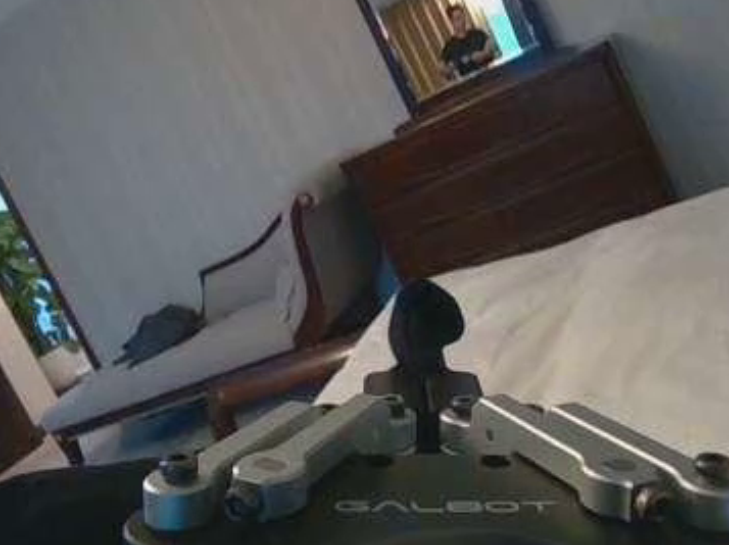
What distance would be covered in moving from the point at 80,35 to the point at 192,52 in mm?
645

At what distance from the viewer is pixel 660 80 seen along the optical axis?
3.229 meters

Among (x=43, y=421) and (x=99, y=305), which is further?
(x=99, y=305)

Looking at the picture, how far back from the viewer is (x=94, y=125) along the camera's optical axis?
13.656 feet

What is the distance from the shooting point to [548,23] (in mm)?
3282

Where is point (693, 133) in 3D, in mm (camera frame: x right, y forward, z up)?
(1369, 3264, 579)

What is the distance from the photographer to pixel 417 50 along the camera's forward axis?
11.355ft

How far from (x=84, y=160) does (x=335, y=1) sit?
5.485 ft

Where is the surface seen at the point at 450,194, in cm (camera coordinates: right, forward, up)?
(34.0, 315.6, 31.0)

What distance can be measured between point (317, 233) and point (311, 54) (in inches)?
37.48

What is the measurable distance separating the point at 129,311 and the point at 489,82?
2.409 meters

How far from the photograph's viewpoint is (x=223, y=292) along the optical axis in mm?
4106

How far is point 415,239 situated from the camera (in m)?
3.269

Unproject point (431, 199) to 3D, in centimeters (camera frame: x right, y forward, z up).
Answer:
(27.0, 318.5, 29.7)

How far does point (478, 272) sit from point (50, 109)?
3328 millimetres

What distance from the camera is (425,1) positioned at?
3.376 m

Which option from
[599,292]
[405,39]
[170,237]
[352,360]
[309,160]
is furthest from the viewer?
[170,237]

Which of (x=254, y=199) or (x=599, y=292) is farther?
(x=254, y=199)

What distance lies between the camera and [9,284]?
5442 mm

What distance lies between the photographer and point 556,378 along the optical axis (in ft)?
3.323

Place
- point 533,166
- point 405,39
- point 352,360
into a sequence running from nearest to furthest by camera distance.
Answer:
point 352,360 < point 533,166 < point 405,39

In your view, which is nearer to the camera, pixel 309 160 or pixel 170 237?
pixel 309 160

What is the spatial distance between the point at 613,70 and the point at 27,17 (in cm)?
299.1
